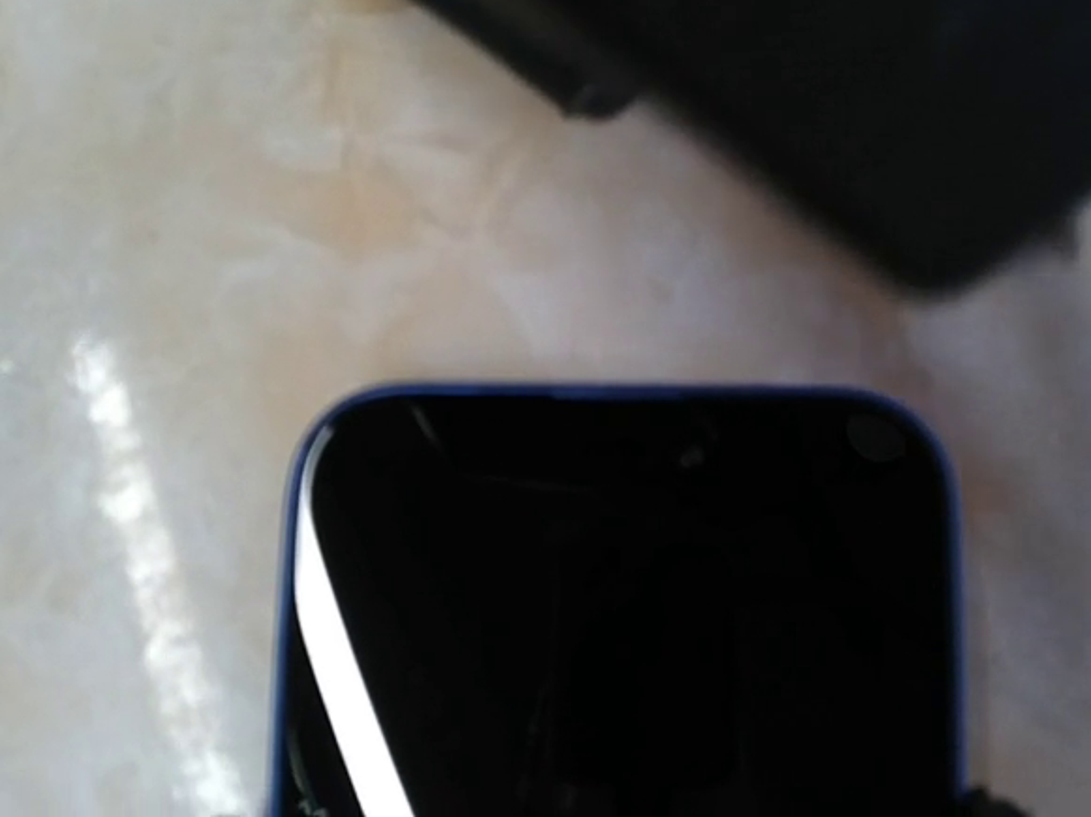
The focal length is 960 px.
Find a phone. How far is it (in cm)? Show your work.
Location: (624, 601)
Endpoints: (280, 601), (958, 601)
Span in pixels = 958 - 280 = 678 px
True span: about 7.2 cm
Distance = focal length * true span / span in pixels = 960 * 7.2 / 678 = 10.2 cm
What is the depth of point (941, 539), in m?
0.10
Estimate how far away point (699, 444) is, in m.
0.10
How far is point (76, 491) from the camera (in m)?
0.11
